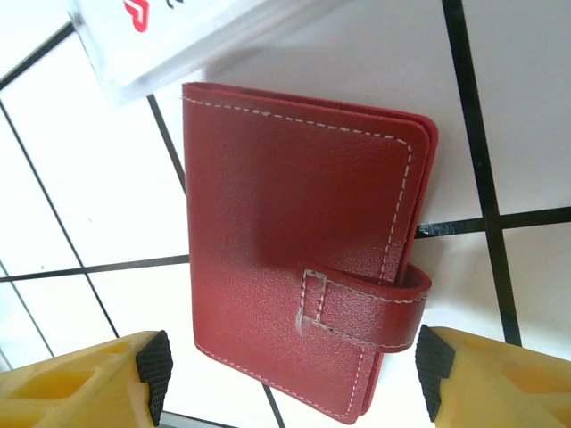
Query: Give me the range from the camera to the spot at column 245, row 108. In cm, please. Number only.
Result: 9.3
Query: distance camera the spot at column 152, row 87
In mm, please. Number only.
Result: 124
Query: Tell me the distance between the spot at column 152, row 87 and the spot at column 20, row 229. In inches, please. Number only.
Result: 6.1
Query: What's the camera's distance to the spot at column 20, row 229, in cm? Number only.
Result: 21.3
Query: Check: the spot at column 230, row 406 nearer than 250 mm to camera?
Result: yep
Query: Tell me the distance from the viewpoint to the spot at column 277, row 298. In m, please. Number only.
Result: 0.111
